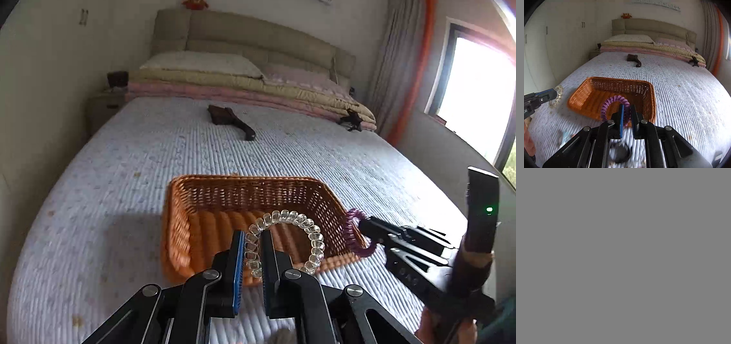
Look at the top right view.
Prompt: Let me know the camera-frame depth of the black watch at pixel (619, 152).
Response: About 6.3 in

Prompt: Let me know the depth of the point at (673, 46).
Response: About 34.8 in

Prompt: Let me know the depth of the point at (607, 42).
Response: About 39.4 in

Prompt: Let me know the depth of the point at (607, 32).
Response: About 60.3 in

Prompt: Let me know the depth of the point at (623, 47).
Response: About 39.0 in

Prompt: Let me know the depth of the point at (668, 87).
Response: About 15.3 in

